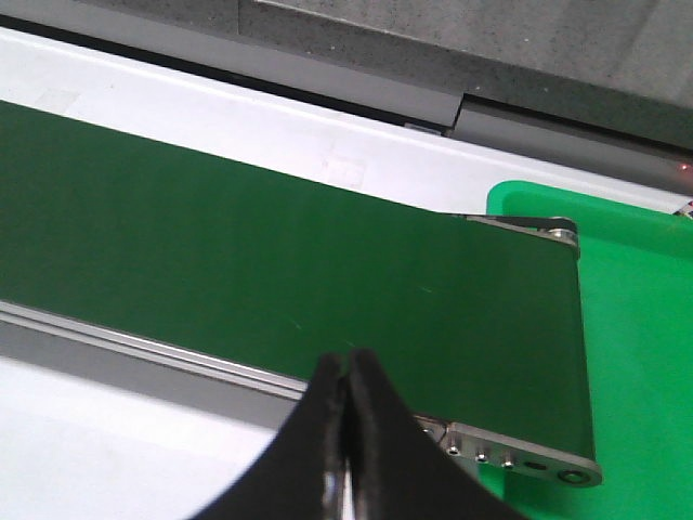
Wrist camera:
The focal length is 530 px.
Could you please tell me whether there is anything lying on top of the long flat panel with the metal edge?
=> No, the top of the panel is empty.
Can you estimate how far the spot at 388,277 is from the green tray seen at 639,325? Answer in centimeters. Round it. Number only.
=> 22
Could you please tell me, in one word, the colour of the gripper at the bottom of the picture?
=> Black
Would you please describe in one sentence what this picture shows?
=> A long, flat dark green surface with a metal edge lies on a white surface beside a bright green area, with a grey ledge behind and a dark, blurry gripper in the foreground.
Checking: how far is the spot at 388,277 from my camera right now? Answer in centimeters. Round it. Number only.
=> 33
how far away is the spot at 371,320 from the camera in this shot
Answer in centimeters. Round it. Number only.
=> 30
Next: the spot at 279,298 or the green tray seen at 639,325, which is closer to the camera?
=> spot at 279,298
